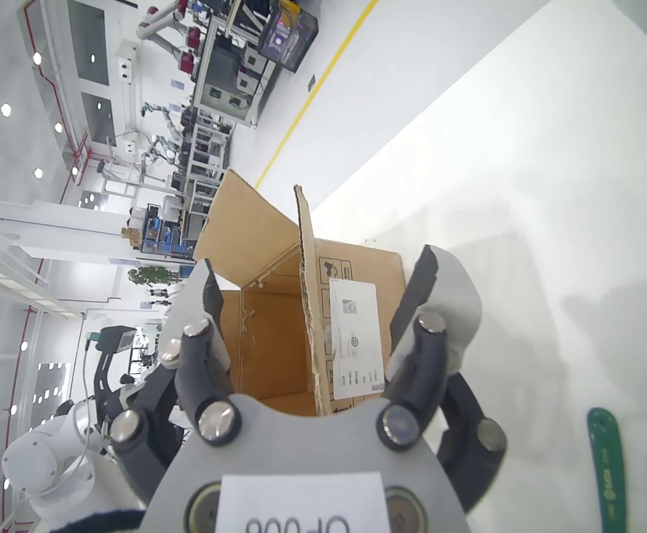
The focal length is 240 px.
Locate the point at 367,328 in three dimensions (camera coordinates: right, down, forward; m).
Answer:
(0.062, 0.084, 0.293)

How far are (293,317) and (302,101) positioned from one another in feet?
7.503

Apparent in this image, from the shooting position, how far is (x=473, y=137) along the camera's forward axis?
0.929 ft

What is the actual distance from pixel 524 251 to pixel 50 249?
24.785 ft

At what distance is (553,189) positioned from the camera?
0.213 metres

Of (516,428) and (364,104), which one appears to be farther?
(364,104)

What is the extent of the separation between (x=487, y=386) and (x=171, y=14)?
13.580 feet

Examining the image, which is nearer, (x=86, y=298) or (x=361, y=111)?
(x=361, y=111)

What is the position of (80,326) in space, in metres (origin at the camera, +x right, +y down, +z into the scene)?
(-6.552, 1.868, 6.430)

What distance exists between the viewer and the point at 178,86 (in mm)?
5363

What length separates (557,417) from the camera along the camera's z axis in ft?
0.628

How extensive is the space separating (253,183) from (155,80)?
4.741 meters

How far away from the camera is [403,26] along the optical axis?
1218mm

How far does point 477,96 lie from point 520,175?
0.122m

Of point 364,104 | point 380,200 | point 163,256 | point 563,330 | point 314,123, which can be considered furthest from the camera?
point 163,256

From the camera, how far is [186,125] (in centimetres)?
469.4

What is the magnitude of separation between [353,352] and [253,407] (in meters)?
0.228

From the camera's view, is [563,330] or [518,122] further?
[518,122]

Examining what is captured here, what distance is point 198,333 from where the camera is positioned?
0.084 m

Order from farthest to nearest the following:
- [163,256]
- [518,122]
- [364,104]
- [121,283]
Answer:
[121,283] > [163,256] > [364,104] > [518,122]

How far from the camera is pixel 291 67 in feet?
7.659

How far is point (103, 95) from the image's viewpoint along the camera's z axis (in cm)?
575.8

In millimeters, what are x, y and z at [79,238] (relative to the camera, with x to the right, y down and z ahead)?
(-5308, -461, 5204)
